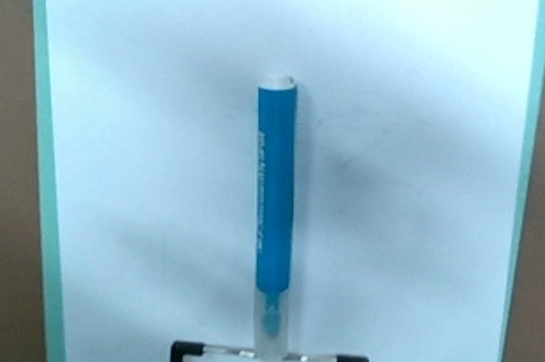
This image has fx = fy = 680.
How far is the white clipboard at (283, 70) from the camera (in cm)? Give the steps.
Physical size ≈ 22.3 cm
Endpoints: (36, 70), (544, 70)
Size in the image = 544 − 36 = 508 px
Depth = focal length × physical size ÷ size in the image = 680 × 22.3 ÷ 508 = 29.9 cm
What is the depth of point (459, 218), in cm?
30.7
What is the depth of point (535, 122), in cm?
29.4
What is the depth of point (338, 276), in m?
0.32
